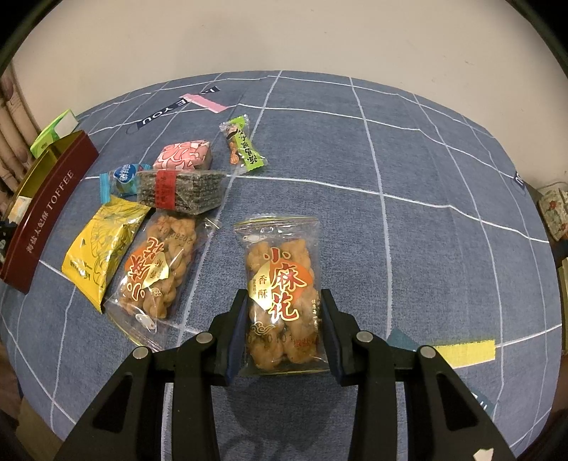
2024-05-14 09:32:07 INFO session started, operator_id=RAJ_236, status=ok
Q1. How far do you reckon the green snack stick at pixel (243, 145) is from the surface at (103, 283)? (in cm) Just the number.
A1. 16.1

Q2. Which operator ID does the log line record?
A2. The log line records the operator ID RAJ_236.

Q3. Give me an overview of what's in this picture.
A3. A round table with a blue cloth marked by pale lines holds several wrapped snacks, with a dark red and gold box at the left edge. Two black gripper fingers reach in from the bottom, on either side of a clear pack of brown snacks. A plain pale wall is behind the table.

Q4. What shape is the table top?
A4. Round.

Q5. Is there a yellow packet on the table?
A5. Yes, there is.

